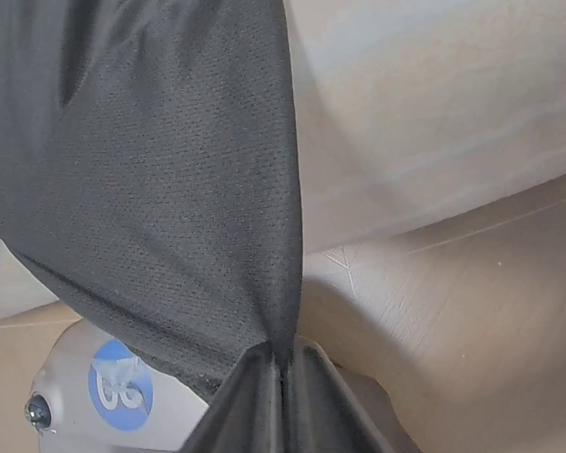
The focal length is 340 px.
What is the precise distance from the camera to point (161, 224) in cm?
12.2

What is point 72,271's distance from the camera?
13.8 centimetres

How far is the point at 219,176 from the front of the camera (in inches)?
4.42

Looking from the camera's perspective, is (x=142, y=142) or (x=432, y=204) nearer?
(x=142, y=142)

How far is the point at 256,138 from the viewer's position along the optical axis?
0.349 feet

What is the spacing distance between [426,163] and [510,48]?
65mm

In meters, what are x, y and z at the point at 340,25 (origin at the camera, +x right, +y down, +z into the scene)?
(0.019, -0.065, 0.097)

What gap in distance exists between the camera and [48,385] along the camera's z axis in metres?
0.35

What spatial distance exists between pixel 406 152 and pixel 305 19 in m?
0.07

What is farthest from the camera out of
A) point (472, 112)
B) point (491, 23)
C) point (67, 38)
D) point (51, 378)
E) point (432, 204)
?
point (51, 378)

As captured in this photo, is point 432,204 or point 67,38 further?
point 432,204

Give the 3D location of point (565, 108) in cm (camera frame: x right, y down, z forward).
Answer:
(13.5, -5.0, 12.6)

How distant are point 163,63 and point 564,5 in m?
0.15

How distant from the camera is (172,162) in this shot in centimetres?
11.8

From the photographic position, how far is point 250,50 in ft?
0.34

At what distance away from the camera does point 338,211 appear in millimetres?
182

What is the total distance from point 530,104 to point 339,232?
0.13 m

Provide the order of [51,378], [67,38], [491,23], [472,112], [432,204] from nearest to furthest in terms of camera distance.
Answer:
[491,23]
[472,112]
[67,38]
[432,204]
[51,378]

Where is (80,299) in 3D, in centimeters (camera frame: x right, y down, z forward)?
(-8.9, 3.5, 13.7)

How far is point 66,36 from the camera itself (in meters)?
0.14

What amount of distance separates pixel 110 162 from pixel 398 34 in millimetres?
119

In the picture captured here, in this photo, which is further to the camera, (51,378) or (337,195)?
(51,378)

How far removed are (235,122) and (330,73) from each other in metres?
0.04
